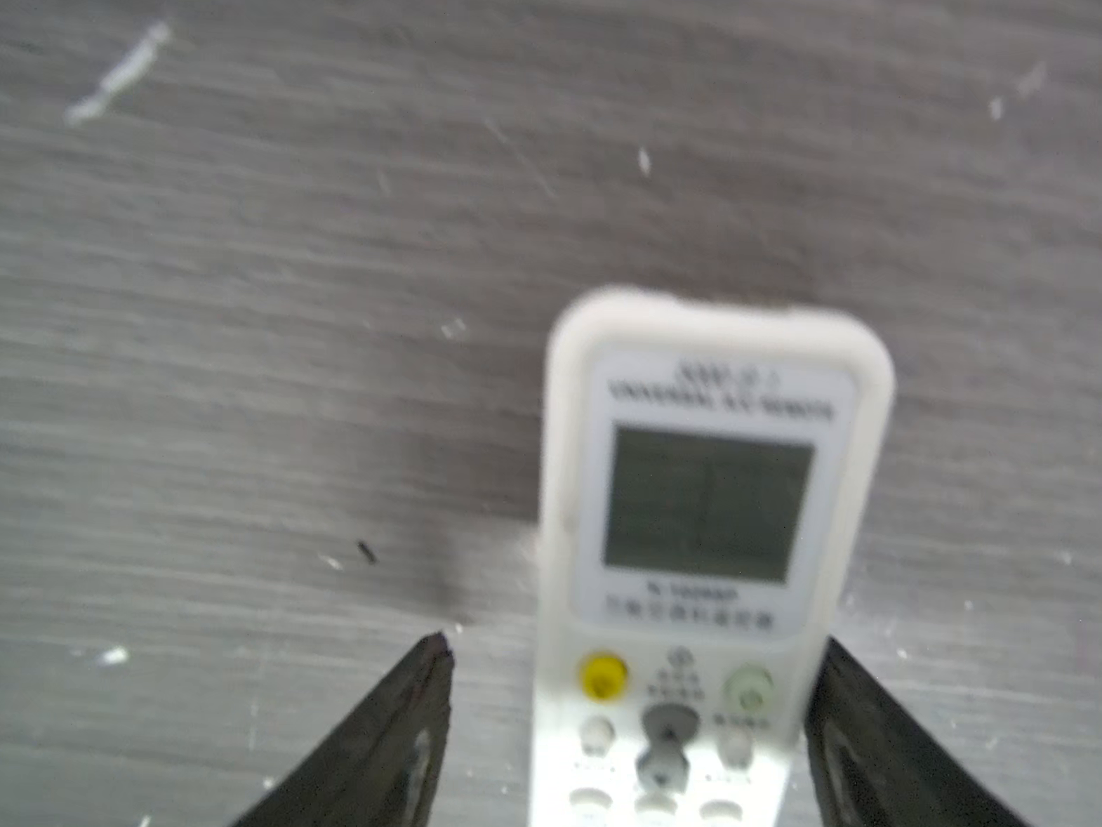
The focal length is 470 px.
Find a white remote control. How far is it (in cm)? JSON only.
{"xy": [719, 413], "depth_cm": 6.6}
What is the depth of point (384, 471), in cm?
9.4
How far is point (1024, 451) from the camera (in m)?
0.092
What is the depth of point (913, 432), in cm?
9.1
